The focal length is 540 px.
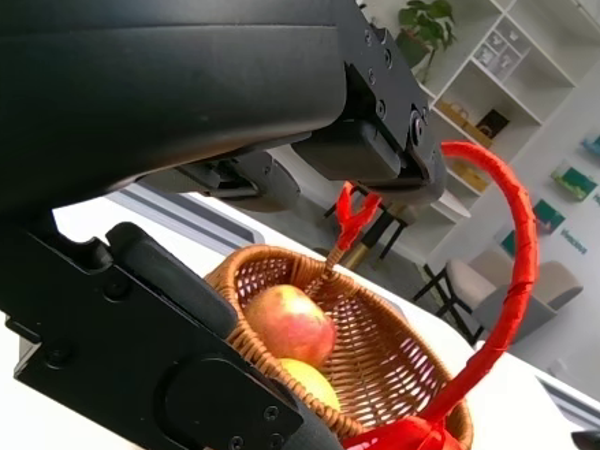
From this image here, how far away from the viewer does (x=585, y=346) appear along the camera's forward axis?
8.934 ft

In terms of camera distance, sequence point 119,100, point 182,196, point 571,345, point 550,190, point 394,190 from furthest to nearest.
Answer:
point 550,190
point 571,345
point 182,196
point 394,190
point 119,100

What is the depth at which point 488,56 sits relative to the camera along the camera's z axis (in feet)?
12.370

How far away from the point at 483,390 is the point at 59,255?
0.637 meters

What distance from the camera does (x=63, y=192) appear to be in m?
0.067

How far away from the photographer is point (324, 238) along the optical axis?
3.283m

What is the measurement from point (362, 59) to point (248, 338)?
165mm

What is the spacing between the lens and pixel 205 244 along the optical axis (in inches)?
20.64

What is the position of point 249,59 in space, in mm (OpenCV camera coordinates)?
(-7, -23, 78)

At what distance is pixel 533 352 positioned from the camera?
117.15 inches

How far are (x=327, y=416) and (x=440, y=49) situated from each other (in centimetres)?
393.6

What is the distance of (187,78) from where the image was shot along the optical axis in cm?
7.0

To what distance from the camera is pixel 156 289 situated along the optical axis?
0.095 meters

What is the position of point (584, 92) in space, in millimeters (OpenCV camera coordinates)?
(1951, -913, 3636)

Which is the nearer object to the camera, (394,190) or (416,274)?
(394,190)

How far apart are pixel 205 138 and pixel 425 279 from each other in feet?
13.315

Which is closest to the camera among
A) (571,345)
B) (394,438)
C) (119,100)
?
(119,100)

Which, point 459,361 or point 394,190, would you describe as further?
point 459,361

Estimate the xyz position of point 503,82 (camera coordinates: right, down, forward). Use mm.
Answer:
(1463, -1021, 3858)

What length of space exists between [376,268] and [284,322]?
129.04 inches

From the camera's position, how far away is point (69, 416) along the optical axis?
0.902ft

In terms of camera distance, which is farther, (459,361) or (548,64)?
(548,64)

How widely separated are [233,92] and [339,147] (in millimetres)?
53
